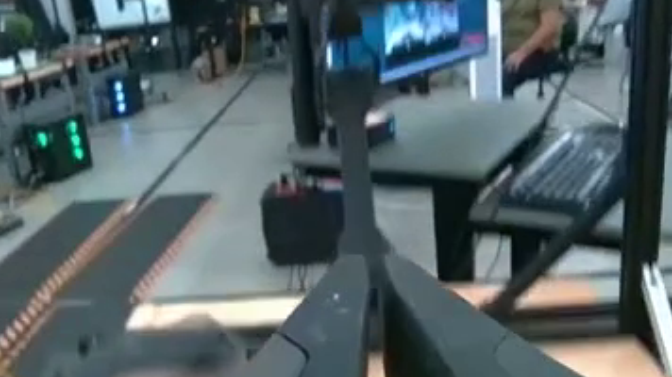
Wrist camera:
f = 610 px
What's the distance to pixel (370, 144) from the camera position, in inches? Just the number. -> 52.5
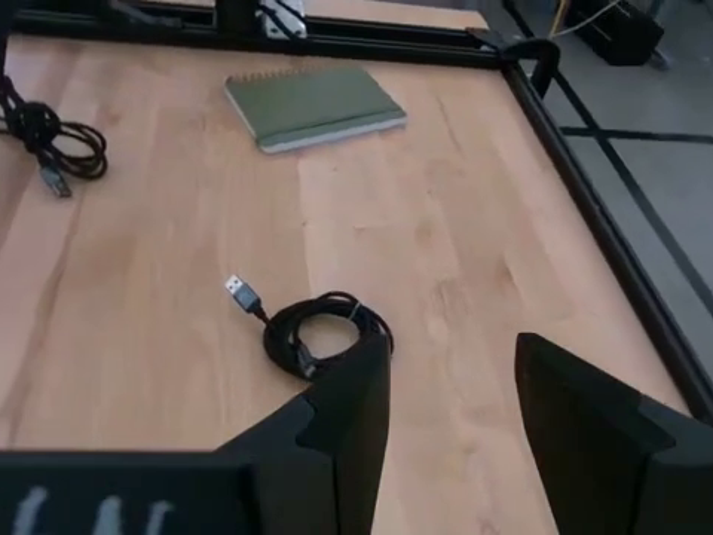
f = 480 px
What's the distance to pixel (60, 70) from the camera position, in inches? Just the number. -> 21.5
